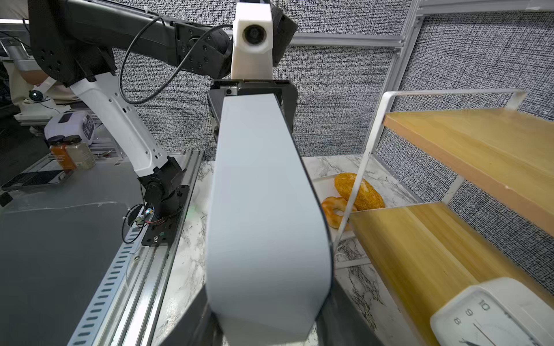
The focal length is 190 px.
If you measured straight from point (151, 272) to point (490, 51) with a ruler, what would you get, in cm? Roughly 92.4 cm
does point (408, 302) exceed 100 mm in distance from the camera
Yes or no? Yes
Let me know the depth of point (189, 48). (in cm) Roughly 27.7 cm
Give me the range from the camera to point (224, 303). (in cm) Roughly 6.5 cm
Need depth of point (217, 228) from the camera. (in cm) Roughly 6.9 cm
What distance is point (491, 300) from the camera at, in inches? Roughly 6.7 in
